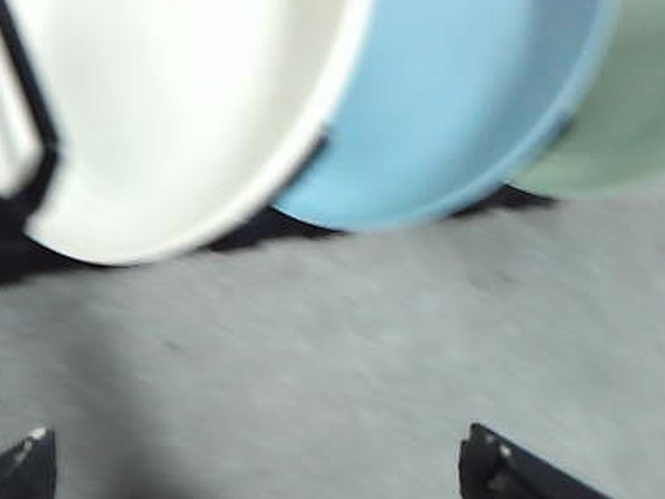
Input: So which is further, the spot at column 429, row 115 or the spot at column 163, row 463?
Output: The spot at column 429, row 115
Input: What's the range from the camera to the white plate at column 199, row 57? Roughly is fine.
Output: Approximately 309 mm
Input: How far are the spot at column 214, row 311 and the spot at column 161, row 127 from each other? Roughly is fine.
Output: Approximately 92 mm
Input: Camera-to-blue plate at column 470, row 76 range? Roughly is fine.
Output: Approximately 359 mm
